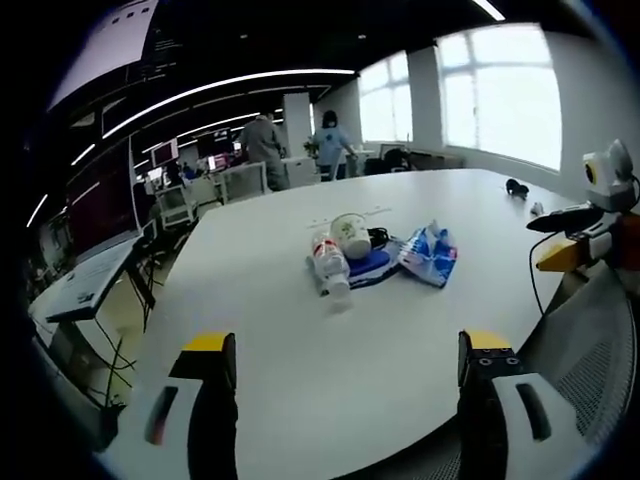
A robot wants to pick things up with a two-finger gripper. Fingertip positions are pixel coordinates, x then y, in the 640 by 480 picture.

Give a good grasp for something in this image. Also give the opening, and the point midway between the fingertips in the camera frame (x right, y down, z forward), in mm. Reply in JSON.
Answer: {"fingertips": [[305, 268], [347, 256]], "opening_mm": 81, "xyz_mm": [-24, 28, 388]}

